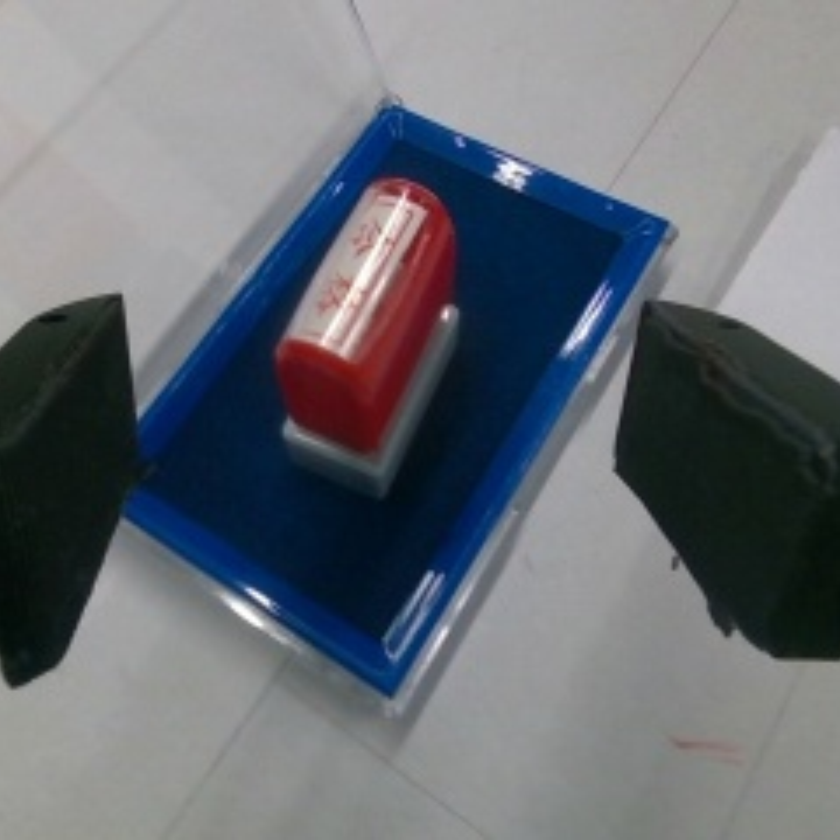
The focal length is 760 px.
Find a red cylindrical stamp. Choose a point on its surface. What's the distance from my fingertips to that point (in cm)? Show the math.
Where the fingertips would meet: pixel (362, 387), depth ≈ 10.8 cm
Red cylindrical stamp: pixel (351, 344), depth ≈ 13.5 cm
Forward = object depth − fingertip depth = 13.5 − 10.8 = 2.7 cm
Right of the fingertips ≈ -0.1 cm
Down from the fingertips ≈ -0.9 cm
Straight-line distance = √(forward² + right² + down²) = √(2.7² + (-0.1)² + (-0.9)²) = 2.8 cm
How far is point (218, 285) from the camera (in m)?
0.21
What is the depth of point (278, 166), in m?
0.23
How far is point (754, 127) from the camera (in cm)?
21.6
